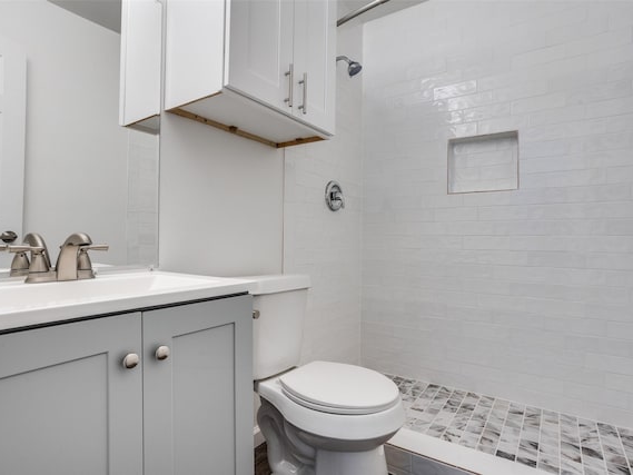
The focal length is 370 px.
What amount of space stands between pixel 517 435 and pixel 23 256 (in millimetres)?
2147

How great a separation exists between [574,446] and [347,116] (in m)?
2.22

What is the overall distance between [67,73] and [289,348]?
4.11 ft

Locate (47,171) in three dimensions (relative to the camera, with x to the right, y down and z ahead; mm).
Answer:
(-829, -203, 1167)

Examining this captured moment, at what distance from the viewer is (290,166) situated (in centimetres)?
201

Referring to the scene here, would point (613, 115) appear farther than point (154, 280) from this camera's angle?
Yes

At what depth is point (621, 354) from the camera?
1.84 meters

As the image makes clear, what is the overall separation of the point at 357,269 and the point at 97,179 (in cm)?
175

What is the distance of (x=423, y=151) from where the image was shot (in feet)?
7.95

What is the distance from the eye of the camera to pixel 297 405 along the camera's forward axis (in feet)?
4.20

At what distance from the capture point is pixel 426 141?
241cm

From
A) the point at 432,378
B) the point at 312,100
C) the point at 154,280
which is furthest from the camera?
the point at 432,378

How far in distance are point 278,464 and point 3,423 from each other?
1.08 metres

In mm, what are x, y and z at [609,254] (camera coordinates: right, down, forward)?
(1543, 88, 1868)

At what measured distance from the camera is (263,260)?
1851 millimetres

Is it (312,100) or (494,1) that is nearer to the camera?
(312,100)

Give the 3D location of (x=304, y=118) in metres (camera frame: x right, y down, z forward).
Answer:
(-0.05, -0.49, 1.51)

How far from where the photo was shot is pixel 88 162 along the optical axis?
126 cm

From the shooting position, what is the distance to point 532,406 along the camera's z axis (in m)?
2.03

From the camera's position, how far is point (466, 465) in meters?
1.48

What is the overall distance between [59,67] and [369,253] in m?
1.98

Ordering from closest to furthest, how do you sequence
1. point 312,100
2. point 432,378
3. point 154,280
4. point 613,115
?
point 154,280 < point 312,100 < point 613,115 < point 432,378

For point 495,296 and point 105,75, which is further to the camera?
point 495,296
